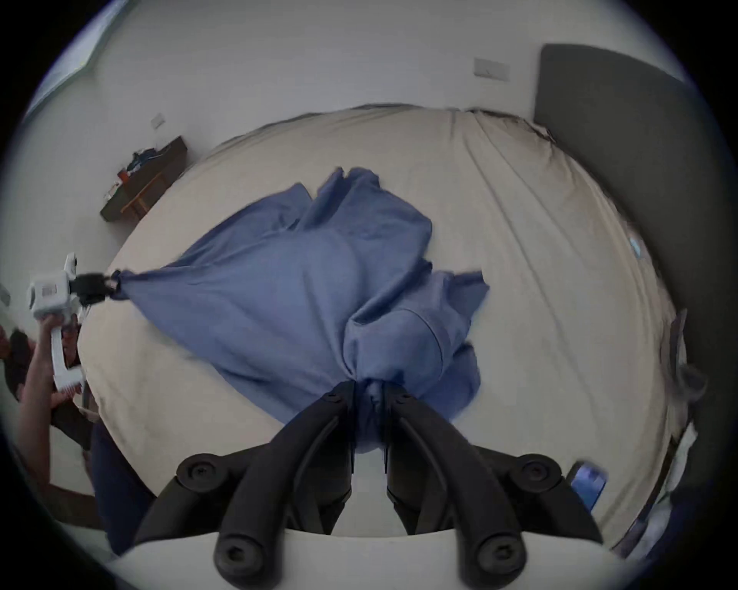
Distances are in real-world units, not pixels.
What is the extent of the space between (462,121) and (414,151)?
43.2 cm

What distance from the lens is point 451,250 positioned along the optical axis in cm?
27.4

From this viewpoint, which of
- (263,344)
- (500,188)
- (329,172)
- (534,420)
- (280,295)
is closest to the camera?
(534,420)

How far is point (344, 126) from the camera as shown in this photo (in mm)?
663

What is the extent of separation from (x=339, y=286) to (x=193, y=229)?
0.482 meters

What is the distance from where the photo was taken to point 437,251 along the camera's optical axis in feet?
0.905

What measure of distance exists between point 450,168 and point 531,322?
0.358m

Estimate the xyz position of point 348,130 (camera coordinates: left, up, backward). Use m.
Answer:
(0.073, 0.580, -0.625)

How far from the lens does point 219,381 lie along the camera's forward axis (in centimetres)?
21.6

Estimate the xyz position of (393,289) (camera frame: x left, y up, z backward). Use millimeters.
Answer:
(-26, 7, -229)

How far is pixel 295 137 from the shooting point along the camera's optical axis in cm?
67.5

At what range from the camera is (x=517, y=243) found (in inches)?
10.60

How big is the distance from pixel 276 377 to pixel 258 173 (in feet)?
1.935

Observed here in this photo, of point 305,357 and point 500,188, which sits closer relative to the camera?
point 305,357

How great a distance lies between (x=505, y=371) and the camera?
0.186 metres

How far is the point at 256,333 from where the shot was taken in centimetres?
23.1

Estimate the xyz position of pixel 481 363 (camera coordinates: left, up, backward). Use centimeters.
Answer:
(-11.3, -6.8, -19.5)

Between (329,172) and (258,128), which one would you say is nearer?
(329,172)

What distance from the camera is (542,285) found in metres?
0.228

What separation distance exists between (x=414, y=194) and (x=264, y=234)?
0.869ft

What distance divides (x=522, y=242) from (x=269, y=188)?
526mm

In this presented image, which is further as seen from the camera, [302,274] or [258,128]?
[258,128]

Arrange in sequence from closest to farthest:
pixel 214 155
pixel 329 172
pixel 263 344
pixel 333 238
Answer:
pixel 263 344, pixel 333 238, pixel 329 172, pixel 214 155
